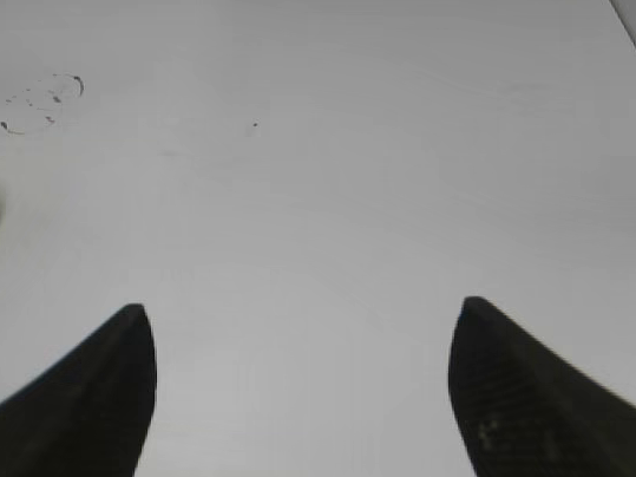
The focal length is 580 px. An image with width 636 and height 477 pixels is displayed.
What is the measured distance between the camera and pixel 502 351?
97mm

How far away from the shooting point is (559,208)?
416 mm

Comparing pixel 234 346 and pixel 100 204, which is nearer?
pixel 234 346

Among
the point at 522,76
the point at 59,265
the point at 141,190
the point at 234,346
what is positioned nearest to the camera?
the point at 234,346

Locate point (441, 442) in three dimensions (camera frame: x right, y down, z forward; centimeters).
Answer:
(6.9, 11.3, 32.6)

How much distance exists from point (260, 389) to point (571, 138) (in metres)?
0.304

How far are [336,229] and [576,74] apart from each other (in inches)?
10.15

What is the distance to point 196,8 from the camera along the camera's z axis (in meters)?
0.569

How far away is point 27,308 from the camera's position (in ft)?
1.254

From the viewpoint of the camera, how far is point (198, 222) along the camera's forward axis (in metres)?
0.419

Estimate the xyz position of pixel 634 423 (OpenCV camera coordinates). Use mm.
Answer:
(41, 24, 77)

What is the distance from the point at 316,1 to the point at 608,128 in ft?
0.962

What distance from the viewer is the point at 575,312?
14.52 inches

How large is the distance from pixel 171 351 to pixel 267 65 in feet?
0.910

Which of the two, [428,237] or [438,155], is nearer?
[428,237]

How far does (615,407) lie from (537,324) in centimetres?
30.1

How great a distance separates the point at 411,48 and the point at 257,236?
240 mm

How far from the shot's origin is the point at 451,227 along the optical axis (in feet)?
1.344

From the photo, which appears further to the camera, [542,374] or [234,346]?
[234,346]

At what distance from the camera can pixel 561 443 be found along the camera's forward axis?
0.077 meters

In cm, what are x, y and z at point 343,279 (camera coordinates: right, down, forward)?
(1.7, 2.7, 38.8)

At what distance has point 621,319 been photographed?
36.5 centimetres

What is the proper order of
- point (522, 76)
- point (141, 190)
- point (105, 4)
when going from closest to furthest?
point (141, 190) → point (522, 76) → point (105, 4)
